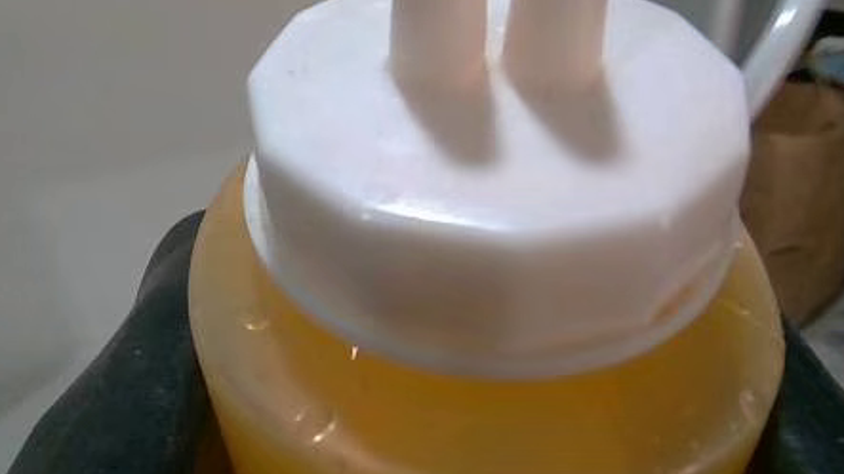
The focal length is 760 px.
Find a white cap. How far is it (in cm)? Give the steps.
Pixel: (393, 166)
Opposite edges: (253, 160), (743, 175)
Apparent size = √((743 − 253)² + (175 − 160)²) = 490 px
Physical size ≈ 3.7 cm
Depth = focal length × physical size ÷ apparent size = 760 × 3.7 ÷ 490 = 5.7 cm
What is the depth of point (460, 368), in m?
0.056
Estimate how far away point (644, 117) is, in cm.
5.9
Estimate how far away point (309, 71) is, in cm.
6.1
